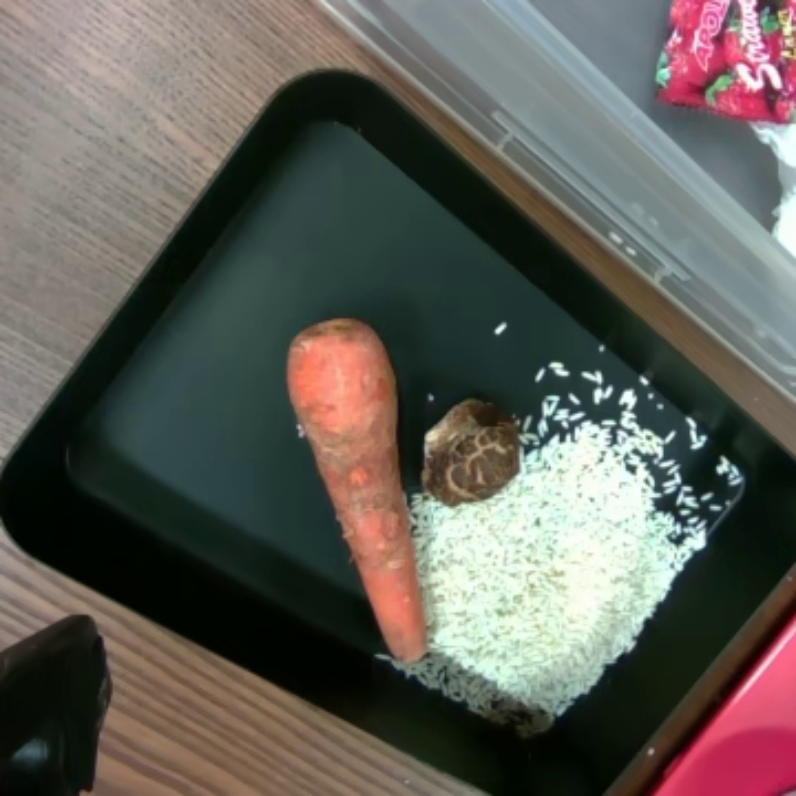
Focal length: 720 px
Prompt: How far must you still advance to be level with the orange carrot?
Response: 150 mm

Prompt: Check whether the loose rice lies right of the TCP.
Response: Yep

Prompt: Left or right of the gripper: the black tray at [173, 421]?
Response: Left

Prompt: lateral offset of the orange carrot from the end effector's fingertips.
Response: Left 38 mm

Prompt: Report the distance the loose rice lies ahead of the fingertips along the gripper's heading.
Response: 185 mm

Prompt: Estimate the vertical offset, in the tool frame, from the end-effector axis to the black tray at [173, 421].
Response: Down 53 mm

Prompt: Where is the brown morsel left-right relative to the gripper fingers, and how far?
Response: Right 3 mm

